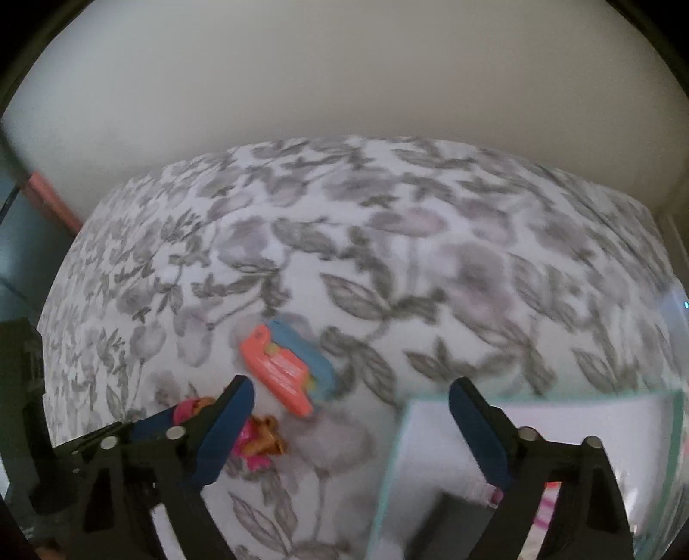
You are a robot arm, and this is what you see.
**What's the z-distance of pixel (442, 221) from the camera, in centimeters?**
21.8 centimetres

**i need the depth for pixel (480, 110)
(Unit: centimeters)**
24.3 centimetres

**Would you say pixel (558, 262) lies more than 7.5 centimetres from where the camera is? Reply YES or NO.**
YES

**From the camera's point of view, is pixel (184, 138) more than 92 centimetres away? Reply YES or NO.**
NO

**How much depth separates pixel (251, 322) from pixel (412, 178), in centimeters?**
4.1 centimetres

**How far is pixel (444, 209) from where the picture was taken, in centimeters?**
22.4 centimetres

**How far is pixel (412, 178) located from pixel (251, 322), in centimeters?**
21.0 centimetres

